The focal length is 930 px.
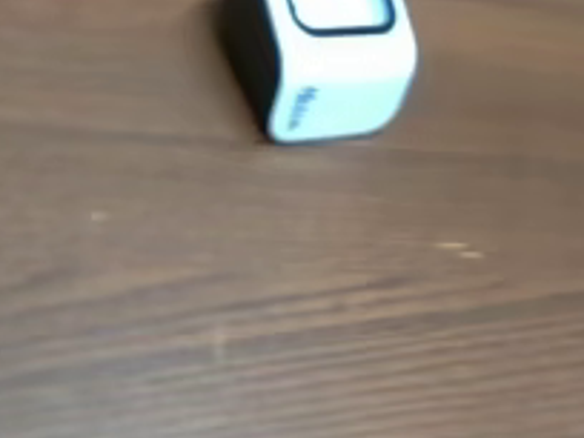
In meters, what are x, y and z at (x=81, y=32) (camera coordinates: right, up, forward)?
(-0.124, 0.108, 0.555)

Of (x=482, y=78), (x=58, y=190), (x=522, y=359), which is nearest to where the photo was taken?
(x=58, y=190)

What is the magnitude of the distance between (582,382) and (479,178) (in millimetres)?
146

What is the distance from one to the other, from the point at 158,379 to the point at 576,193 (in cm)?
32.6

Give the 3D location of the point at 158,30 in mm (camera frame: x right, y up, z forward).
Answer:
(-82, 114, 579)

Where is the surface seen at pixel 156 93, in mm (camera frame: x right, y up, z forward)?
(-79, 72, 547)

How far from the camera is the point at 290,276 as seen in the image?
49.9cm

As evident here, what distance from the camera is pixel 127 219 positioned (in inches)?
19.10

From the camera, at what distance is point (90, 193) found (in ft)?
1.599

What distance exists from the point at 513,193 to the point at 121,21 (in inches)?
10.50

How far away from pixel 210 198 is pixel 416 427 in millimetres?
165

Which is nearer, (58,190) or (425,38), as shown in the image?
(58,190)

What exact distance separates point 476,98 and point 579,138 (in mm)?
80

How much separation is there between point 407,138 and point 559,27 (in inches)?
8.44

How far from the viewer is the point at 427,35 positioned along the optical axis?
2.197 feet

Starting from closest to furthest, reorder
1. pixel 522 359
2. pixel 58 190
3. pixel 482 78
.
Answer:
pixel 58 190 → pixel 522 359 → pixel 482 78

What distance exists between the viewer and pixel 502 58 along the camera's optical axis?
68.3 cm

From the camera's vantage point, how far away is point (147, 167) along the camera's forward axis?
0.510 meters

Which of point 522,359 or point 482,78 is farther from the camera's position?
point 482,78

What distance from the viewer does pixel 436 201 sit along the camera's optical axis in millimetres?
571

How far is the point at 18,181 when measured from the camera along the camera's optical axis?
1.561 ft

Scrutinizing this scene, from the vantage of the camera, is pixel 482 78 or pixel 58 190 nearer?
pixel 58 190

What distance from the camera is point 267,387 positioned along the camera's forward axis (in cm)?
45.1
